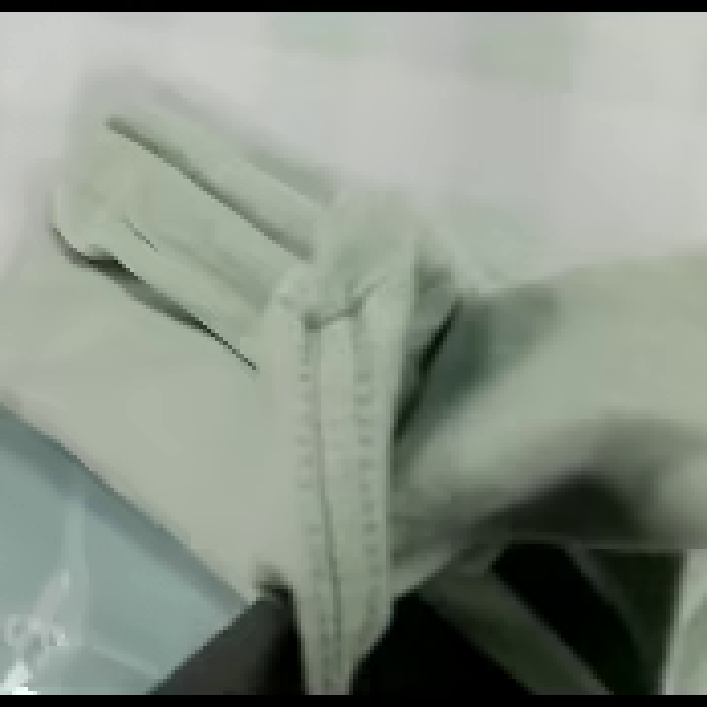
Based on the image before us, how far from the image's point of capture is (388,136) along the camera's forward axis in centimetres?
35.4

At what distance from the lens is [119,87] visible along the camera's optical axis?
0.39m

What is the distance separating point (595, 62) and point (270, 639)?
0.26m

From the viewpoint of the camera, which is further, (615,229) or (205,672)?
(615,229)

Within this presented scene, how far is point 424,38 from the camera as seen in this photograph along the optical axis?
351mm

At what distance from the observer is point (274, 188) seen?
0.37 metres

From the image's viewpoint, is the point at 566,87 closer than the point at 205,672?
No

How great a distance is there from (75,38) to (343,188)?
13.8 cm

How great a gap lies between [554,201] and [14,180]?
9.12 inches

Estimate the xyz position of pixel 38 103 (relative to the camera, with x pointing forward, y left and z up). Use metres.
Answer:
(0.402, 0.135, 0.107)

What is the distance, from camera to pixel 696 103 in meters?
0.32

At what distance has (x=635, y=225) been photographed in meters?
0.33

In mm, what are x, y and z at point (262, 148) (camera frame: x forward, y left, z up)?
(371, 36, 81)

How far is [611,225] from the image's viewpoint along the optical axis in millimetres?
328

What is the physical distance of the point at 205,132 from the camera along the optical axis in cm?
37.9

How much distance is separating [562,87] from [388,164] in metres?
0.07

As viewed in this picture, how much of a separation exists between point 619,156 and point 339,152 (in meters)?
0.10

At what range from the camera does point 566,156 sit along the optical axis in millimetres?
333

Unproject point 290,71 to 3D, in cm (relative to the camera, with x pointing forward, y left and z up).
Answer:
(36.7, 2.5, 10.9)

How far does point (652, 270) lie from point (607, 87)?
0.07 m

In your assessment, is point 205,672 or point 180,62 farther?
point 180,62
